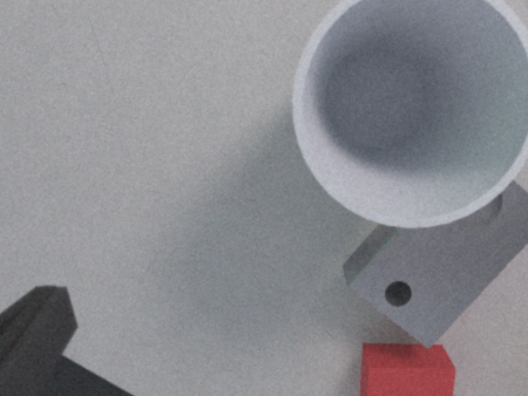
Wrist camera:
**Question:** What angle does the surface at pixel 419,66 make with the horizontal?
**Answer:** 82 deg.

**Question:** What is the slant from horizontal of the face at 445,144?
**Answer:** 84 deg.

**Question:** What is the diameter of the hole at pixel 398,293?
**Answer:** 1.3 centimeters.

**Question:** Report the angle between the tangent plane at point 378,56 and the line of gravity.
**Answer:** 90 deg.

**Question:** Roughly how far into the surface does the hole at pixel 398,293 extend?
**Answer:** 2.3 centimeters.

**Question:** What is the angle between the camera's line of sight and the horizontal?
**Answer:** 78 deg.

